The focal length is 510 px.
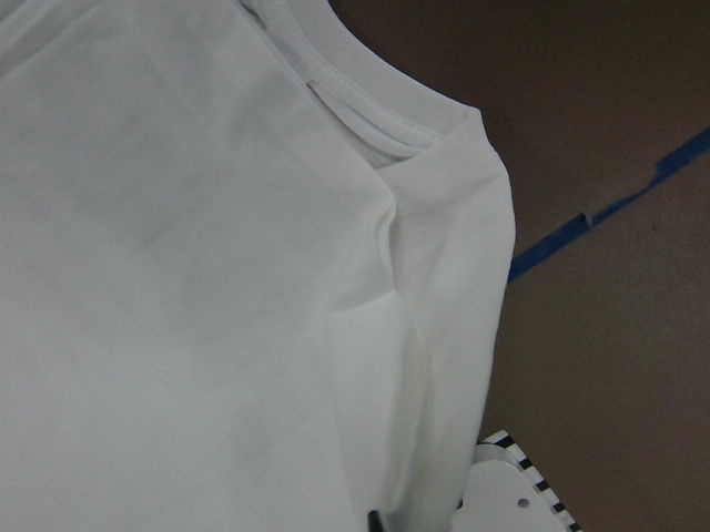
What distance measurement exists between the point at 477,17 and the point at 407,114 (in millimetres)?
54

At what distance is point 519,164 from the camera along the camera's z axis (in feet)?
0.840

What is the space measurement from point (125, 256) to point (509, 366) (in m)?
0.215

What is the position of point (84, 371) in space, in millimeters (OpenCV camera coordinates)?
(-151, 60, 284)

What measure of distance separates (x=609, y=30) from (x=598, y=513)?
0.268 metres

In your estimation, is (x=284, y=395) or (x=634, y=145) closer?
(x=634, y=145)

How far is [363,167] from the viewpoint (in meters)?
0.258

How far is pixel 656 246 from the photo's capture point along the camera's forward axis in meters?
0.264

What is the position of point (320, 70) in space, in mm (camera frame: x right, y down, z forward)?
(-17, -93, 245)

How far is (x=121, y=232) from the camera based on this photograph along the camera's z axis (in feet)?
0.885

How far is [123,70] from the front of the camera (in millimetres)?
246

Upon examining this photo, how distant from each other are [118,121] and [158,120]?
0.065 feet

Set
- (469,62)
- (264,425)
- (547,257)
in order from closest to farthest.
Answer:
(469,62) → (547,257) → (264,425)

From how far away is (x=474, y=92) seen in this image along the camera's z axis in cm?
24.8

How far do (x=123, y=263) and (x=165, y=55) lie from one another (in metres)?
0.108

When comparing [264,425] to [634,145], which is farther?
[264,425]

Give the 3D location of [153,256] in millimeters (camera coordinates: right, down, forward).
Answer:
(-108, -4, 274)

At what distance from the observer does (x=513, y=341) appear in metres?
0.278

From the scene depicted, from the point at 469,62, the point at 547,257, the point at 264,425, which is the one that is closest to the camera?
the point at 469,62

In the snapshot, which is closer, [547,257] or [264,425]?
[547,257]

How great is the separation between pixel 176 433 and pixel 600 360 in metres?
0.238

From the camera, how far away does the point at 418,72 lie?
0.805ft

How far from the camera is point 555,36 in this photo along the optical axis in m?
0.241
